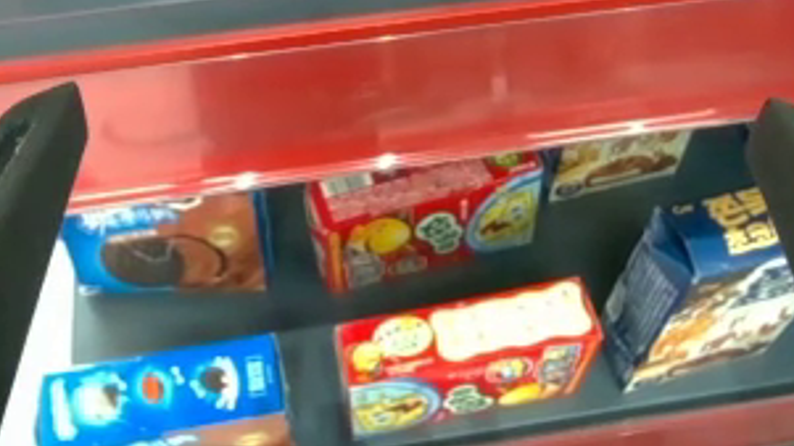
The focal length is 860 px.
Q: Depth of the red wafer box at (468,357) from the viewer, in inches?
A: About 18.7 in
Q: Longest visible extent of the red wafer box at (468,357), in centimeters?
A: About 14.6 cm
